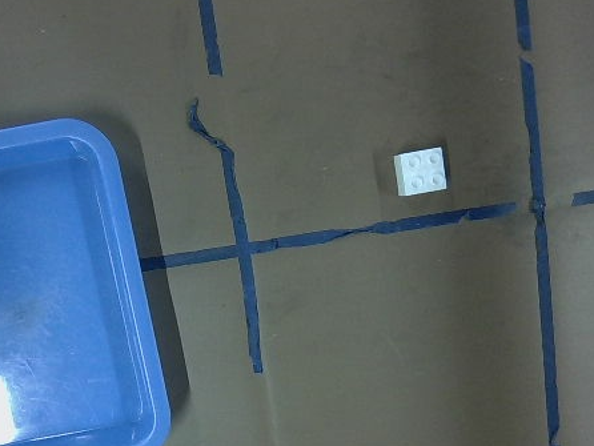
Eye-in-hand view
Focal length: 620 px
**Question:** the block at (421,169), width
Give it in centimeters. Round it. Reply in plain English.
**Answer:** Close to 4 cm.

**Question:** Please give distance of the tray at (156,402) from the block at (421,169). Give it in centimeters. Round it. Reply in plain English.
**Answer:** It comes to 27 cm.

